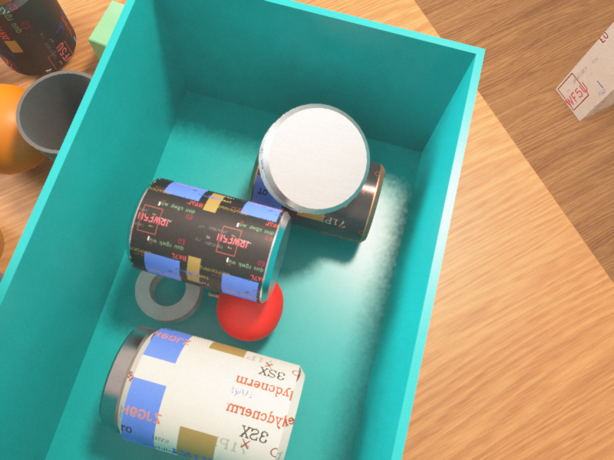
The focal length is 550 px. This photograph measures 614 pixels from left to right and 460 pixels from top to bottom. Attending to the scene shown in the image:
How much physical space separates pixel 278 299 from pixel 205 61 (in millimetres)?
228

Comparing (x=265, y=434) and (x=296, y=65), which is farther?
(x=296, y=65)

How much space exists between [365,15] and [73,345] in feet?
1.462

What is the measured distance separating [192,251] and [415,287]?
0.161 meters

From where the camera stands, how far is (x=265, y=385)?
0.407m

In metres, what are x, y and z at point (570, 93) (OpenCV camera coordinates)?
(0.705, -0.364, 1.481)

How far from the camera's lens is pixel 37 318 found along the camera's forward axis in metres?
0.386

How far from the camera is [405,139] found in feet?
1.784

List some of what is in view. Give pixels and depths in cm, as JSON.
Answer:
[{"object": "can", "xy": [314, 159], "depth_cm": 42.3}, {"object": "jar", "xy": [199, 397], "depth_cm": 39.7}]

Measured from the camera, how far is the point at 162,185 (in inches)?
16.30

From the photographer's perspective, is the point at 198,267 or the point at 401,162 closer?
the point at 198,267

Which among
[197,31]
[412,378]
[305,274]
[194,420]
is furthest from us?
[305,274]

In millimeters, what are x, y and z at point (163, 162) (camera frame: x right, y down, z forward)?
(-142, -67, 546)

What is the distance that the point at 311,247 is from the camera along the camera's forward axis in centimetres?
52.6

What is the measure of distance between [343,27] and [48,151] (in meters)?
0.248

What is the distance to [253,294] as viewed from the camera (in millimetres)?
407

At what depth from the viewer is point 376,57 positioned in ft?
1.422

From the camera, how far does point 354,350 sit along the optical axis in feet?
1.636
